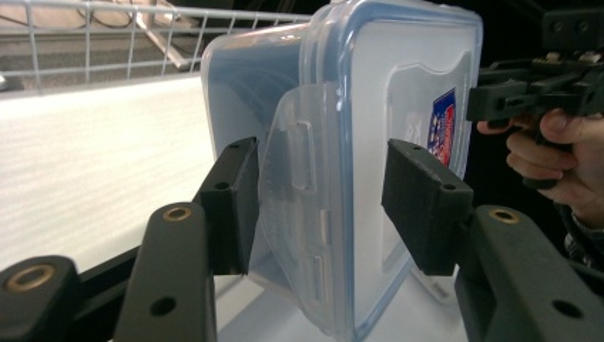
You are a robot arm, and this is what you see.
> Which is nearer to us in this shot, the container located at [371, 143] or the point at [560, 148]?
Should be the container located at [371, 143].
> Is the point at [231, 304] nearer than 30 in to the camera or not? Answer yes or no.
yes
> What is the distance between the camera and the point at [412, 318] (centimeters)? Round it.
The depth is 44 cm.
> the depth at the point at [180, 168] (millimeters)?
The depth is 421 mm.
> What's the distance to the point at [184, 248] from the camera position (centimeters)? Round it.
6 cm from the camera.
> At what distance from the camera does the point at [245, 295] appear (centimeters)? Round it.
It's 34 cm away.
